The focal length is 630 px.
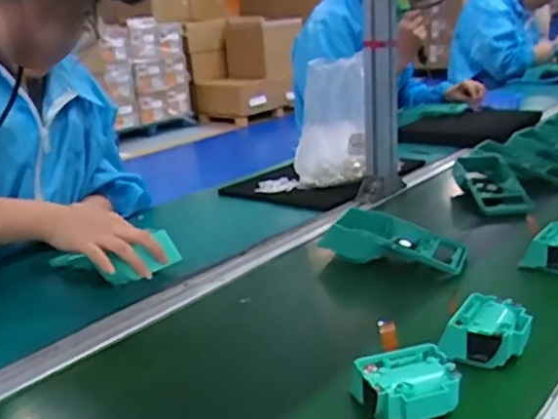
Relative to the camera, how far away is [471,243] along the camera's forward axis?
1.000 meters

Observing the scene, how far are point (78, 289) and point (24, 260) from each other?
130 mm

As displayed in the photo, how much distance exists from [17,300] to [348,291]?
1.401ft

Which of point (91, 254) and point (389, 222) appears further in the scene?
point (389, 222)

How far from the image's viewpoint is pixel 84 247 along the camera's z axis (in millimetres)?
734

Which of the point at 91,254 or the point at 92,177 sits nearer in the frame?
the point at 91,254

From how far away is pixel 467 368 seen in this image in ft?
1.890

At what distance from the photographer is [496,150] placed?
1.168 m

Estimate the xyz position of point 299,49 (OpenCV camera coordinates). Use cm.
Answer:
(6.1, -47.6, 186.1)

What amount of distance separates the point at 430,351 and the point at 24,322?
0.504 m

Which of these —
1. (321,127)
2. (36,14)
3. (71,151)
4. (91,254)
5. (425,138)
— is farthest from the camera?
(425,138)

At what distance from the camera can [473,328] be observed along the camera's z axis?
22.49 inches

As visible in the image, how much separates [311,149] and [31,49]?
512 mm

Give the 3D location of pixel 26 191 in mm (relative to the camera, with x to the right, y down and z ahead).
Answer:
(-358, -26, 900)

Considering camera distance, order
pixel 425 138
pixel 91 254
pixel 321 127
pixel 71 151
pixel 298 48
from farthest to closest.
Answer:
1. pixel 298 48
2. pixel 425 138
3. pixel 321 127
4. pixel 71 151
5. pixel 91 254

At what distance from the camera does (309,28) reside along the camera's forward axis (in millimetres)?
1778

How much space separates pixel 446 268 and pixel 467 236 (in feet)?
0.772

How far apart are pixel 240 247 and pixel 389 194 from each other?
29.0 centimetres

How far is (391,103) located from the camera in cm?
108.7

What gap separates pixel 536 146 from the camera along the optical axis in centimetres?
120.4

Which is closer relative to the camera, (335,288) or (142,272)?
(142,272)

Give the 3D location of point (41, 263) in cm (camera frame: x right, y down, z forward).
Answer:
(-32.4, 7.4, 86.6)

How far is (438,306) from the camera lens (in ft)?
2.625
